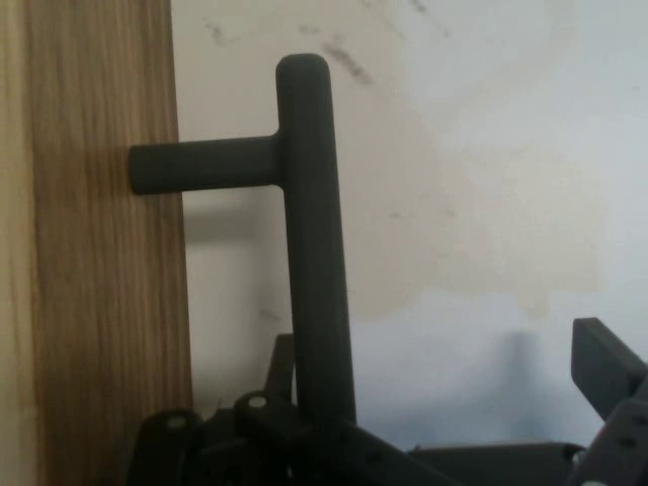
Measured from the camera, the point at x=414, y=312 is 23.1cm away.
From the look of it, the point at x=408, y=436 is 22.8cm from the camera.
Given the point at x=572, y=236 and the point at x=300, y=196, the farther one from the lens is the point at x=572, y=236.
The camera depth at the point at x=256, y=273 is 23.5cm.
